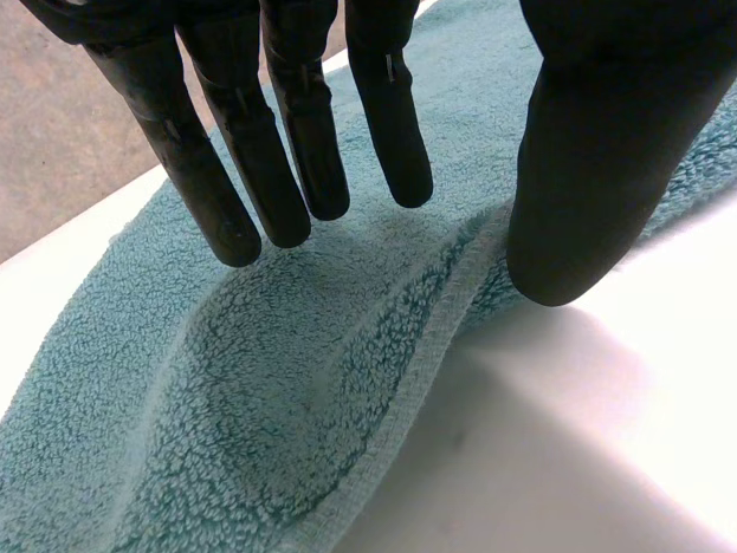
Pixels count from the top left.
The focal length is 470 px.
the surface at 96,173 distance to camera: 57 centimetres
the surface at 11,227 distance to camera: 55 centimetres
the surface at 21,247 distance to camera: 55 centimetres
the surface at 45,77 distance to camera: 52 centimetres
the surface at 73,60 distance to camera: 52 centimetres
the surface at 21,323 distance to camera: 36 centimetres
